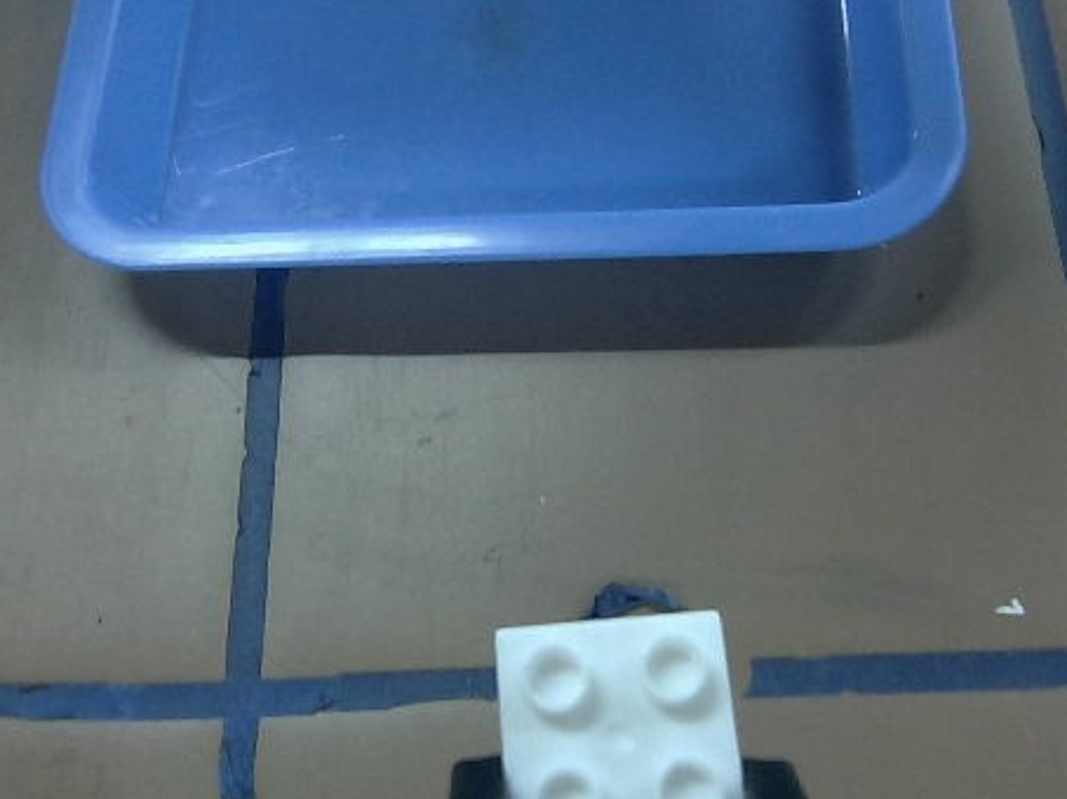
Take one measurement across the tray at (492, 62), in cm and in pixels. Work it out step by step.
Real size ≈ 26.4 cm
Edges: (62, 69), (957, 69)
Size in pixels = 957 − 62 = 895 px
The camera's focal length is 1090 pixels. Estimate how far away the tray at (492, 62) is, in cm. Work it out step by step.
Depth = focal length × real size ÷ size in pixels = 1090 × 26.4 ÷ 895 = 32.2 cm
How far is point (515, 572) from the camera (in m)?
0.30
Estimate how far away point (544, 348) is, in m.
0.32
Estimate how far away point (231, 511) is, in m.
0.31
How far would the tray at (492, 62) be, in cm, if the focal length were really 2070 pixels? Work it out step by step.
Depth = focal length × real size ÷ size in pixels = 2070 × 26.4 ÷ 895 = 61.1 cm
